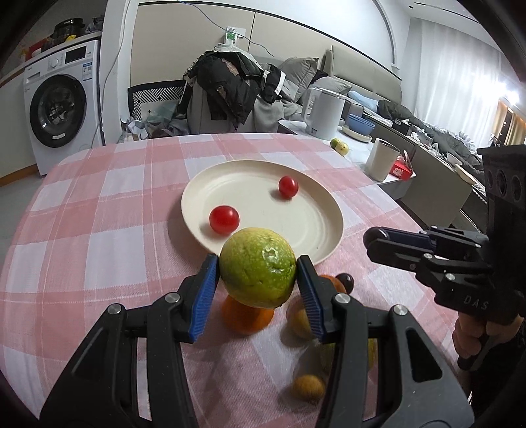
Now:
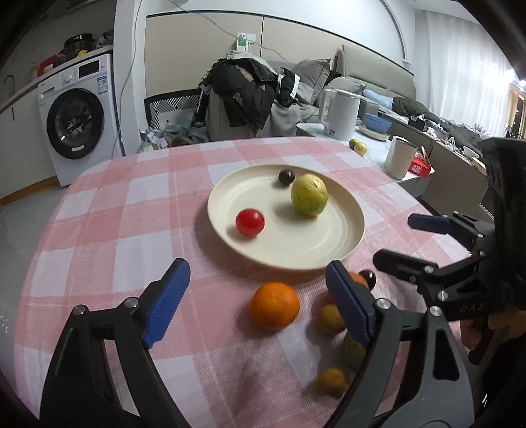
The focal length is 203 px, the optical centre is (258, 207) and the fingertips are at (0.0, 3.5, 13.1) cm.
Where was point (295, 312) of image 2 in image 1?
[269, 315]
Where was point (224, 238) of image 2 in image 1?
[196, 235]
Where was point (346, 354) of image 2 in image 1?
[322, 360]
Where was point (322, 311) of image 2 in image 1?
[297, 315]
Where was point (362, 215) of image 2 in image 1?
[341, 216]
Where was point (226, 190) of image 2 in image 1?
[202, 184]
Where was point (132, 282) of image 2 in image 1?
[104, 279]
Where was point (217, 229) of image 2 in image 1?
[190, 225]
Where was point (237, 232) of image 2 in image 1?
[210, 229]
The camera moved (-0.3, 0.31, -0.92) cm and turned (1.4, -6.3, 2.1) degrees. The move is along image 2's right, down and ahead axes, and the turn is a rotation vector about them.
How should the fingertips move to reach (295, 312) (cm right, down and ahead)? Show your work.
Match in image 1: (269, 315)
Lens distortion: large, but it has little effect on this depth
With the camera's turn undone = (269, 315) rotated by (-1.4, 6.3, -2.1) degrees = (296, 322)
Parallax in y = 322 - 312 = 10 px
Pixels from centre = 322 - 207 = 115 px
Depth = (focal length × move down - pixels from centre × move ahead) / parallax = (203 × 0.31 - 115 × (-0.92)) / 10 = (62.93 - (-105.8)) / 10 = 168.73 / 10 = 16.9 cm
Right of the camera ≈ 3.5 cm
Down from the camera ≈ 9.8 cm
From the fingertips = (right, down, depth) - fingertips = (3.5, 9.8, 16.9) - (0.0, 3.5, 13.1) = (3.5, 6.3, 3.8) cm
Would the fingertips close on that exact spot? no
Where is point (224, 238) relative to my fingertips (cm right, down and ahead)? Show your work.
Match in image 1: (196, 235)
Lens distortion: small
With the camera's turn undone = (196, 235) rotated by (-1.4, 6.3, -2.1) degrees = (221, 241)
Parallax in x = 221 - 224 = -3 px, too small to triangulate
Depth by eye ≈ 22.1 cm
Right of the camera = (x - centre x) × depth / focal length = (224 - 258) × 22.1 / 203 = -3.7 cm
Down from the camera = (y - centre y) × depth / focal length = (238 - 207) × 22.1 / 203 = 3.4 cm
From the fingertips = (right, down, depth) - fingertips = (-3.7, 3.4, 22.1) - (0.0, 3.5, 13.1) = (-3.7, -0.1, 9.0) cm
Would the fingertips close on that exact spot? no
